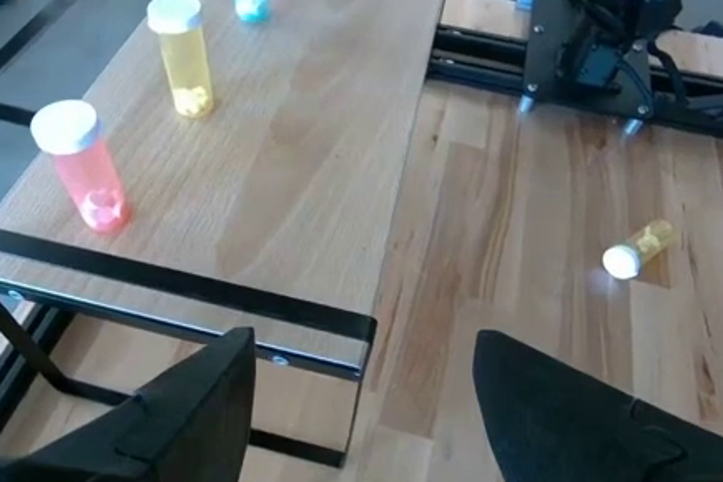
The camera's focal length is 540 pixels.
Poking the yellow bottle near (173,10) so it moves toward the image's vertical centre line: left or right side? left
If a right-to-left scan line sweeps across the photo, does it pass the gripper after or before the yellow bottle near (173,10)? before
